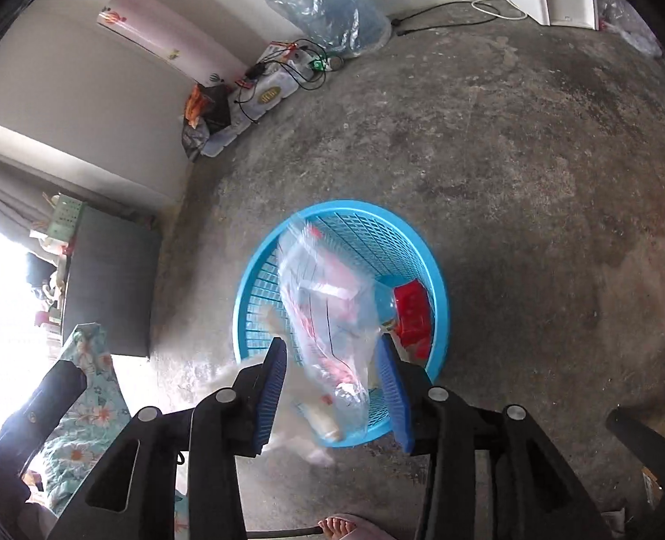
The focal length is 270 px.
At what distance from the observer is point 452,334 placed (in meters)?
0.386

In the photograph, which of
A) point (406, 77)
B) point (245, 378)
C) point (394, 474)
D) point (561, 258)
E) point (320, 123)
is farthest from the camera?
point (320, 123)

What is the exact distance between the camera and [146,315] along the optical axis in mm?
955

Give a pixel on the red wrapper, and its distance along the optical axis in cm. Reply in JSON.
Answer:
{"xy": [414, 318], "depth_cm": 38.0}

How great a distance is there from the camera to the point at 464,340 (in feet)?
1.225

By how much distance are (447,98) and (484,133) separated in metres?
0.137

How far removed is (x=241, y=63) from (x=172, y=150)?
19.16 inches

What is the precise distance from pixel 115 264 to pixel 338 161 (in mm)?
960

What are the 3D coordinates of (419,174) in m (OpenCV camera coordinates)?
(0.166, -0.184, 0.480)

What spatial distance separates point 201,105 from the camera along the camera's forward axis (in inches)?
28.24

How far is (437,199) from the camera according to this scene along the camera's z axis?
1.478 feet

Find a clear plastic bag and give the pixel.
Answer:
(327, 313)

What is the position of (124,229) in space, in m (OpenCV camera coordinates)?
(-0.886, -0.180, 0.902)

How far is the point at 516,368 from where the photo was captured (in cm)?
31.8

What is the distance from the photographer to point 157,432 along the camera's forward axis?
0.057 m

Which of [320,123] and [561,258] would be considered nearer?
[561,258]

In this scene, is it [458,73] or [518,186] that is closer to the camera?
[518,186]

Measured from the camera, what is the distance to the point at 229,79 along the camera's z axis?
0.797 m

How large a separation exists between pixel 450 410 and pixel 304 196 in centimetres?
60.6
